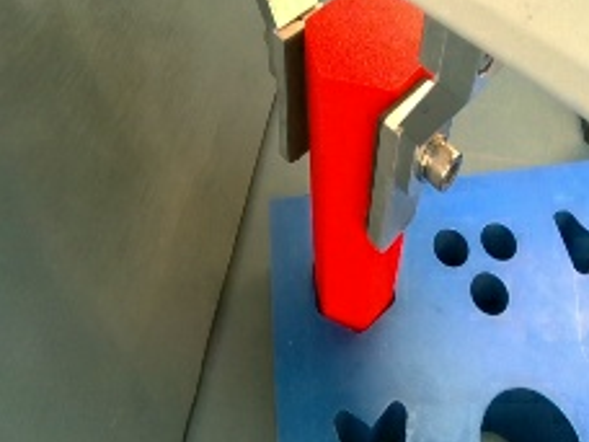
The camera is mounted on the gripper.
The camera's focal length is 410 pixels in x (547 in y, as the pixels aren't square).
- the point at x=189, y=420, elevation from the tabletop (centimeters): 0.0
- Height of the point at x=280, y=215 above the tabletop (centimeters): 4.9
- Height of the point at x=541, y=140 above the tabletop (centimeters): 0.0
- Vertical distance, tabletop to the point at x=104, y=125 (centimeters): 7.9
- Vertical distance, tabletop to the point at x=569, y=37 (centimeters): 19.3
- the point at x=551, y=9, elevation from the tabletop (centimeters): 19.4
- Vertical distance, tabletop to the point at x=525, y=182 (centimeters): 5.0
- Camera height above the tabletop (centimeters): 23.0
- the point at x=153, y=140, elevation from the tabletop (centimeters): 6.0
